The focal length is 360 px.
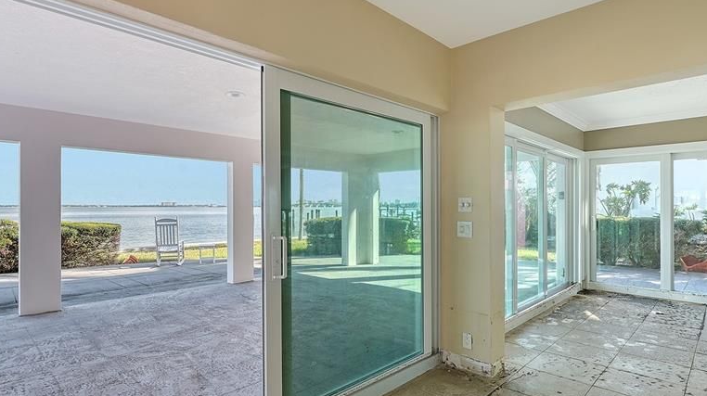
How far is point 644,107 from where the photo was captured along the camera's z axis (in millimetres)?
5035

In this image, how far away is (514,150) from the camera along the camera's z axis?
402 centimetres

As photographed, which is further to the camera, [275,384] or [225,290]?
[225,290]

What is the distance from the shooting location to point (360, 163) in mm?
2598

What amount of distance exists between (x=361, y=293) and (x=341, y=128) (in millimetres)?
1158

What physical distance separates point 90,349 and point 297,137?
10.1ft

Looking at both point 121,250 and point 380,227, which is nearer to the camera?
point 380,227

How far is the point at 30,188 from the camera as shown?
4289 millimetres

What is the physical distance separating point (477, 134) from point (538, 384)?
1.97 m

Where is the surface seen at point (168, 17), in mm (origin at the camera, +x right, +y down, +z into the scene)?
(-754, -732, 1444)

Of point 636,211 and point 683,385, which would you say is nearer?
point 683,385

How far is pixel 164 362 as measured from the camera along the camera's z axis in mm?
3088

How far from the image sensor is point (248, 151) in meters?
6.56

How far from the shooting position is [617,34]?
7.76 ft

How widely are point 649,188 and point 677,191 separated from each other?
32 cm

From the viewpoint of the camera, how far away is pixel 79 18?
140 centimetres

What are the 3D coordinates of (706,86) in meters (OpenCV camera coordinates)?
(3.75, -1.19, 4.17)

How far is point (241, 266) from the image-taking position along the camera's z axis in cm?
646

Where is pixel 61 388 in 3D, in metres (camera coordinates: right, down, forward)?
(-2.20, 1.43, 2.58)

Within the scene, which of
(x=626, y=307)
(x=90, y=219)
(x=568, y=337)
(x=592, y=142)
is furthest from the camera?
(x=90, y=219)

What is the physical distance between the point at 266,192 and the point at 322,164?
0.49m

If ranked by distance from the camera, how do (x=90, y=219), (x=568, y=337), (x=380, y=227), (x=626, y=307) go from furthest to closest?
(x=90, y=219) > (x=626, y=307) > (x=568, y=337) > (x=380, y=227)

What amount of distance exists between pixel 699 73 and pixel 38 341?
18.8 ft
